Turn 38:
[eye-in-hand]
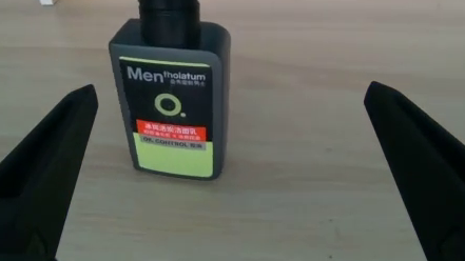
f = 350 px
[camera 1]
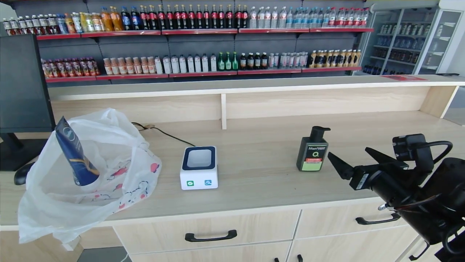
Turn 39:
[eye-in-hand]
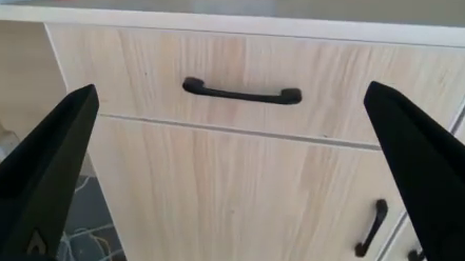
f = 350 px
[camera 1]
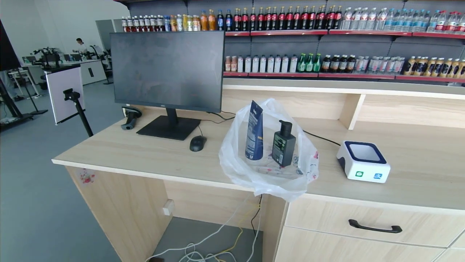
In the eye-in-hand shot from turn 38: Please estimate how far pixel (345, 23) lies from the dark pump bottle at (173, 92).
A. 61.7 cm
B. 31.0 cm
B
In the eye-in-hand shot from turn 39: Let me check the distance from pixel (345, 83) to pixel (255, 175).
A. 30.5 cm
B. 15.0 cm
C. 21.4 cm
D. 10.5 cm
B
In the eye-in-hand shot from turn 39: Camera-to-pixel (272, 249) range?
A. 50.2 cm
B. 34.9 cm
A
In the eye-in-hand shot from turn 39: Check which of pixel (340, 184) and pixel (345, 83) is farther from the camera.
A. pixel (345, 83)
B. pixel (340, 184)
B
